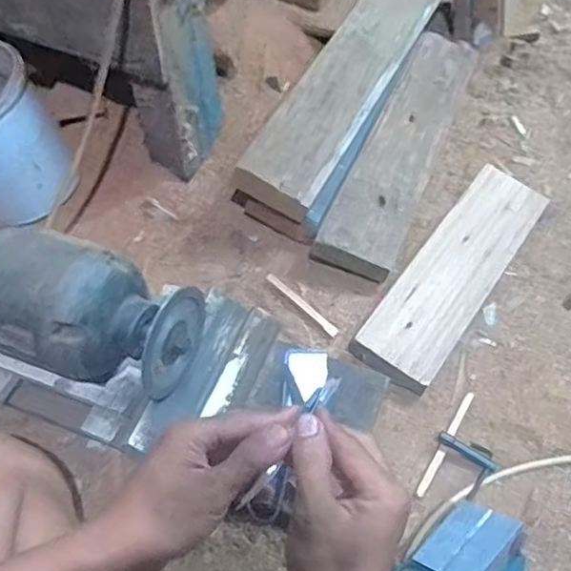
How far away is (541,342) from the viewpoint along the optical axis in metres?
0.80

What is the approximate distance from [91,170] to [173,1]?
12.07 inches

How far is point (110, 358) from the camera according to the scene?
66.7cm

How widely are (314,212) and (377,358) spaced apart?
244 mm

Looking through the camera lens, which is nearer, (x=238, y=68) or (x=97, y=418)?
(x=97, y=418)

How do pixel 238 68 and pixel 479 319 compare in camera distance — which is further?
pixel 238 68

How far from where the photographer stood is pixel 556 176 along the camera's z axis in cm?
98.8

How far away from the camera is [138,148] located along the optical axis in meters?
0.98

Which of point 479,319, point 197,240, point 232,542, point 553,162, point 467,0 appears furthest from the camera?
point 467,0

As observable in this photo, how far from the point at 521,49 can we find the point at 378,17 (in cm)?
33.5

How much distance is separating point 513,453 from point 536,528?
8.9 cm

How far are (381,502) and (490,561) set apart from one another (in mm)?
249

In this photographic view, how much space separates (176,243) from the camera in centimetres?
91.1

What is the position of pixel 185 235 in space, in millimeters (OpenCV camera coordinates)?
(-145, -71, 916)

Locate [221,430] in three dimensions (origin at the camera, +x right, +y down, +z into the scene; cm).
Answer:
(-4.2, 9.6, 40.3)

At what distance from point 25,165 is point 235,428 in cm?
63.7

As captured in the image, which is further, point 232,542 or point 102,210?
point 102,210

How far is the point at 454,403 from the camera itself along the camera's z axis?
0.76 m

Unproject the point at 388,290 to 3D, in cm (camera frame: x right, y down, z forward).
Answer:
(13.8, 0.7, 81.7)

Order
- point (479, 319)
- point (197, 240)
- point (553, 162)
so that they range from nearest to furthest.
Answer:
point (479, 319), point (197, 240), point (553, 162)

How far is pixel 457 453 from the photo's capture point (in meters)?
0.72

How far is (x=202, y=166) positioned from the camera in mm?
959

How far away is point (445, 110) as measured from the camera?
40.57 inches
